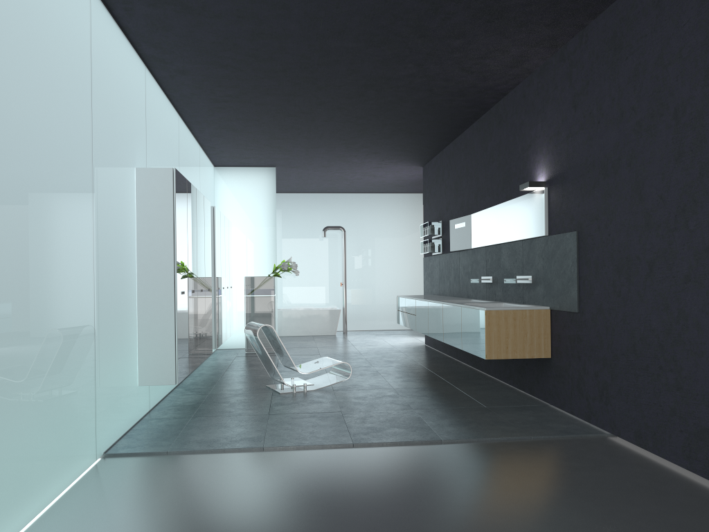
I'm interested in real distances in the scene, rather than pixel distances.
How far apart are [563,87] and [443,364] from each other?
5.04 metres

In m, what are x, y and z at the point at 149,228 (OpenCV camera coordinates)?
(-2.09, -0.51, 6.23)

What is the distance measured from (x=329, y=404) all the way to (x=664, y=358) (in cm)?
359

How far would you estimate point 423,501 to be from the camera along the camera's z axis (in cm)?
395

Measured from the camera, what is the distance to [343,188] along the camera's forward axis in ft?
52.3

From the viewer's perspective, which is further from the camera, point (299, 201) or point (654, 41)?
point (299, 201)

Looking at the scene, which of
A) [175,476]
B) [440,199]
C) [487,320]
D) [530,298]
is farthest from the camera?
[440,199]

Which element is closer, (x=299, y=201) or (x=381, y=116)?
(x=381, y=116)

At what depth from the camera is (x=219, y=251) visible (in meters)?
9.97

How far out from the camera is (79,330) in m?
4.54

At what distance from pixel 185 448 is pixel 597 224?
13.7ft

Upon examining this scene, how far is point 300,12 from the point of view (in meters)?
5.46

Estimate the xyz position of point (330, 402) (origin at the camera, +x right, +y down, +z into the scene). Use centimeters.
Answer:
(-27, 141, 703)

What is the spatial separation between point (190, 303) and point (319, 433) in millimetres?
2416

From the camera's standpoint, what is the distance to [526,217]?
727 centimetres

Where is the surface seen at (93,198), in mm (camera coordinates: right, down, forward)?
(-2083, -646, 4904)

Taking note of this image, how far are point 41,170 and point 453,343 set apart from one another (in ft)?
17.8

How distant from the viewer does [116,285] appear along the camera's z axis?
5511mm

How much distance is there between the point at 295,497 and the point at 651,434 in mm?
2867

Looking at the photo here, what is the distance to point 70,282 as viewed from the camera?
4.37m

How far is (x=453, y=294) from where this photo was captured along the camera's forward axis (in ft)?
35.0

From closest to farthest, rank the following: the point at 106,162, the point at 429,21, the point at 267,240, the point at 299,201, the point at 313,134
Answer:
the point at 106,162
the point at 429,21
the point at 313,134
the point at 267,240
the point at 299,201
